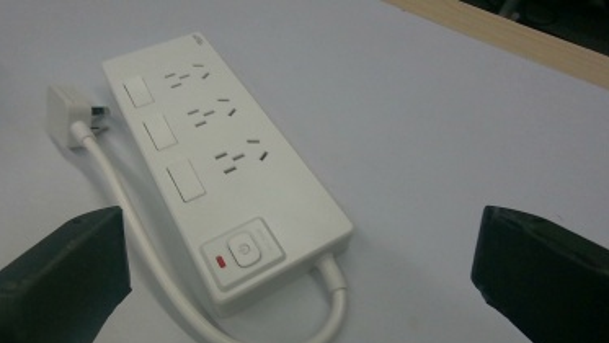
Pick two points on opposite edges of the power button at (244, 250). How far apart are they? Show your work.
Real size ≈ 1.8 cm
Opposite edges: (237, 234), (251, 263)
Apparent size = √((251 - 237)² + (263 - 234)²) = 32 px
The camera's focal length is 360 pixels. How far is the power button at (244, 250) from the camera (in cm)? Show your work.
Distance from the camera = focal length · real size / apparent size = 360 · 1.8 / 32 = 20.2 cm
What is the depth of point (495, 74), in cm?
30.4
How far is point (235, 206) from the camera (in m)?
0.203
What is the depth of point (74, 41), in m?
0.325
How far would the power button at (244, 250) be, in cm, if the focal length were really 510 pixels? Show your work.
Distance from the camera = focal length · real size / apparent size = 510 · 1.8 / 32 = 28.7 cm
